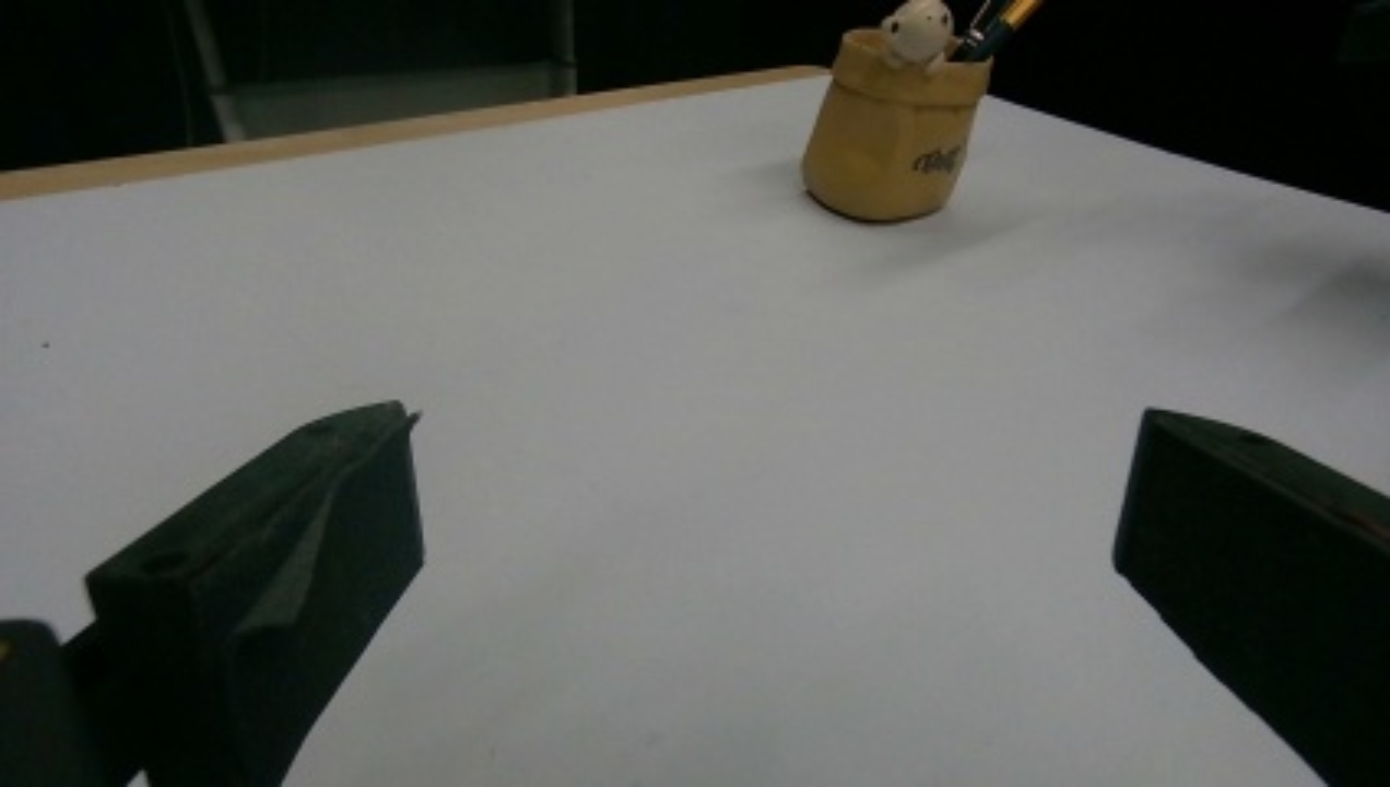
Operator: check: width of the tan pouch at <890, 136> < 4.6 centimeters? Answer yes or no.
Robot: no
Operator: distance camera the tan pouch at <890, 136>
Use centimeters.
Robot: 33.7 centimeters
